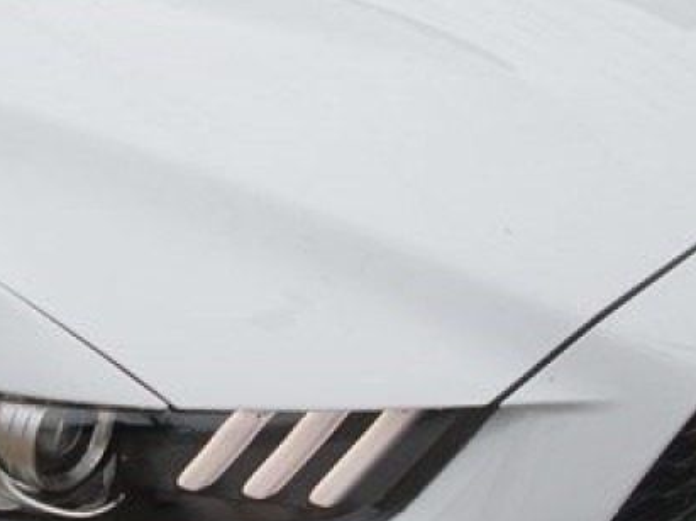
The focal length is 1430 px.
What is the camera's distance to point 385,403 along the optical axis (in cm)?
128

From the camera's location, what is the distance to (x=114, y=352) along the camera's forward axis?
1242 mm

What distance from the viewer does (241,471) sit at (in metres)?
1.27

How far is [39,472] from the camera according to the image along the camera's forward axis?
49.3 inches

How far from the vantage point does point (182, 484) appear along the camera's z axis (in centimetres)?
126

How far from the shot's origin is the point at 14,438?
1.25m

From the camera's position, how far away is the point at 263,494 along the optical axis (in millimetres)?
1272
